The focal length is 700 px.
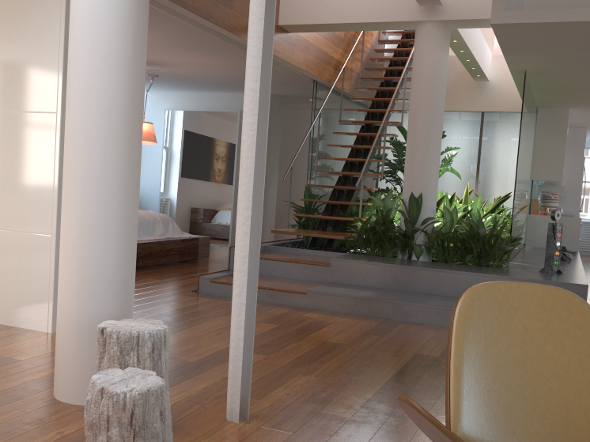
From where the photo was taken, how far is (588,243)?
561 inches

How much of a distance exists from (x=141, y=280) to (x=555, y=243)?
12.3ft

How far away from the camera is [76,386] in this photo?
9.56 feet

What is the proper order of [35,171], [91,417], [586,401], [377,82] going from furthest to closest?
1. [377,82]
2. [35,171]
3. [91,417]
4. [586,401]

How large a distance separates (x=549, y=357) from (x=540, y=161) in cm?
822

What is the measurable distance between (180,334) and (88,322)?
1.55 m

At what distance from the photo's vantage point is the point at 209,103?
11.0 m

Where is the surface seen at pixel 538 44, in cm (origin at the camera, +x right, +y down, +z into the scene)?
(199, -144, 586)

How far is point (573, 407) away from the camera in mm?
1956

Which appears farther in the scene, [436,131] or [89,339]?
[436,131]

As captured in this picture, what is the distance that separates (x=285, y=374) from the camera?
3649mm

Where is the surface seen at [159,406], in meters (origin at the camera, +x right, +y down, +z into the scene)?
(-0.43, 0.58, 2.17)

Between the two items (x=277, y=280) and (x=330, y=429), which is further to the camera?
(x=277, y=280)

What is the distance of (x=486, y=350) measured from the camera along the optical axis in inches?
78.8

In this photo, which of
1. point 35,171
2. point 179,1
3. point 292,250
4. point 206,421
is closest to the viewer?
point 206,421

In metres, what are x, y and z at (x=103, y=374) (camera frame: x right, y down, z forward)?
(-0.62, 0.50, 2.25)

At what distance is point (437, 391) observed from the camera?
355 centimetres

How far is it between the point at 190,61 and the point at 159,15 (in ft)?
7.20

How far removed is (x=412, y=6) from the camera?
21.6 ft

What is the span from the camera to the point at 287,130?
11.9 metres

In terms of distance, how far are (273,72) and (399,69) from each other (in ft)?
6.48

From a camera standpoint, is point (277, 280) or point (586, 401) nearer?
point (586, 401)

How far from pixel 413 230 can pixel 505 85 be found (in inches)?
191
